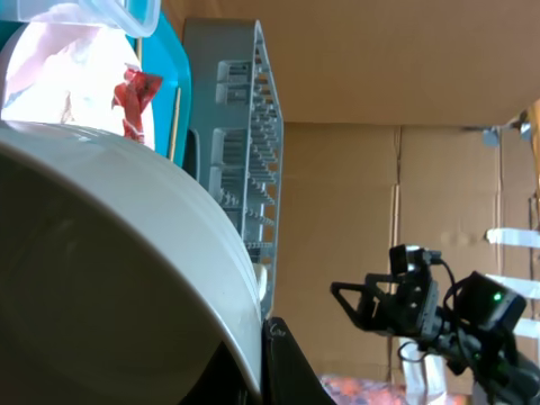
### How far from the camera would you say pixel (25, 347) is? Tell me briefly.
12.2 centimetres or so.

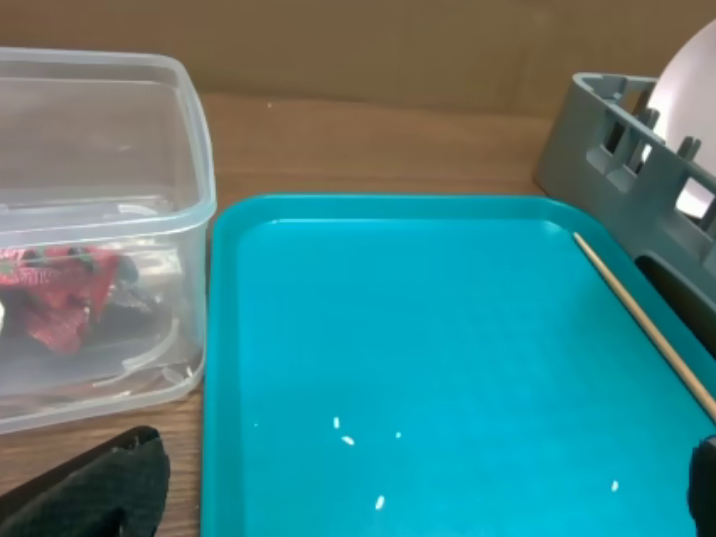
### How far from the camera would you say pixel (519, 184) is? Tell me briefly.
49.9 centimetres or so.

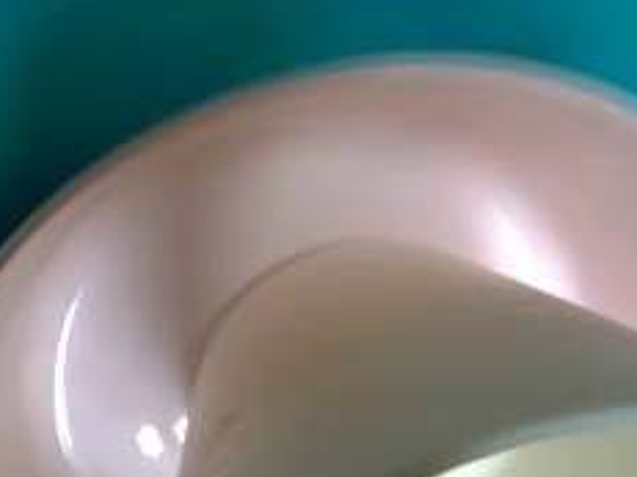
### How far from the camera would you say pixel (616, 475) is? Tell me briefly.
13.3 centimetres or so.

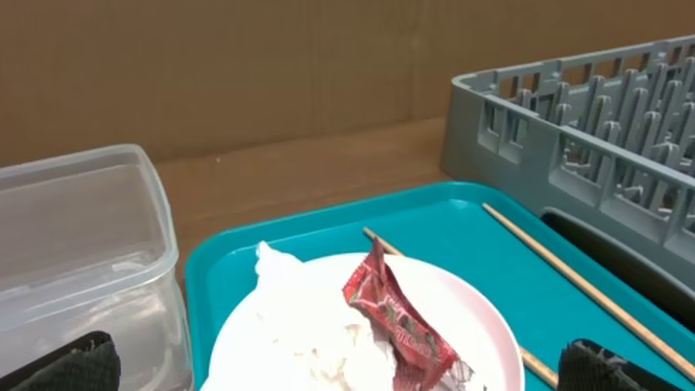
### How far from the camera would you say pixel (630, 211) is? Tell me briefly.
33.4 centimetres or so.

